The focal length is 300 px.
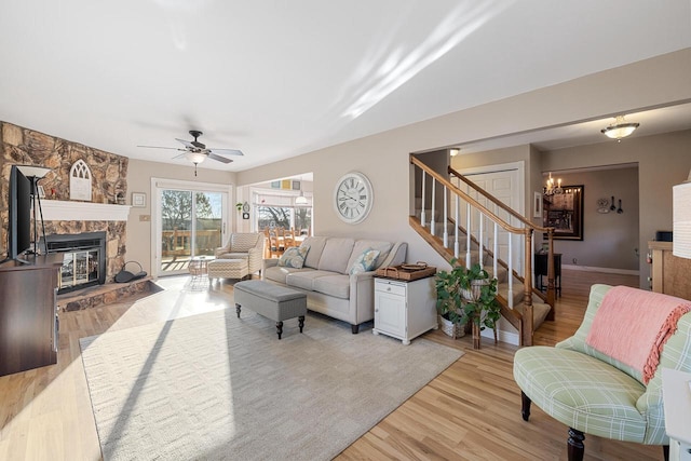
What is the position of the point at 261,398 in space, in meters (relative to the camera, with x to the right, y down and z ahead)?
(-0.58, 1.16, 2.08)

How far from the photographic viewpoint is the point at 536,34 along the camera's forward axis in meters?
1.98

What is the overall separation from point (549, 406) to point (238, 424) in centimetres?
170

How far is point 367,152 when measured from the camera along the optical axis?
4336mm

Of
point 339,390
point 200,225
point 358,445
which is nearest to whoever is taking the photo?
point 358,445

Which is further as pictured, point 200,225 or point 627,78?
point 200,225

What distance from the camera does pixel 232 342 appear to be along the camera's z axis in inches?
119

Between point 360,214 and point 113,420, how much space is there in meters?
3.36

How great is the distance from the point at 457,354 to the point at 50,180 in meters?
5.89

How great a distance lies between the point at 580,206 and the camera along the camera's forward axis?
7.61 m

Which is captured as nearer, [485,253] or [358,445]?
[358,445]

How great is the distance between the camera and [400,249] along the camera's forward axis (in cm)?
375

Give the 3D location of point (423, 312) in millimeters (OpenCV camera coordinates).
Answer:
(835, 875, 3219)

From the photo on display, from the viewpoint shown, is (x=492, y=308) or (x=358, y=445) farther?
(x=492, y=308)

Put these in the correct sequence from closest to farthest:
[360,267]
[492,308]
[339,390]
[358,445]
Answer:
[358,445], [339,390], [492,308], [360,267]

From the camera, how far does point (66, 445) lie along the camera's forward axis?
1661 millimetres

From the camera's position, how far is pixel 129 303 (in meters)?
4.49

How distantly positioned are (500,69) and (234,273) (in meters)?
5.03

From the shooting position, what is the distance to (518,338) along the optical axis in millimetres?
2986

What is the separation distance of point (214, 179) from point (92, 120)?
3.35 meters

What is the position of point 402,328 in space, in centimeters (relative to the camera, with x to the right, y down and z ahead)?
(57, 99, 303)

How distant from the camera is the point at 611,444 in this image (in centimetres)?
168

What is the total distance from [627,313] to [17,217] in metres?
4.57
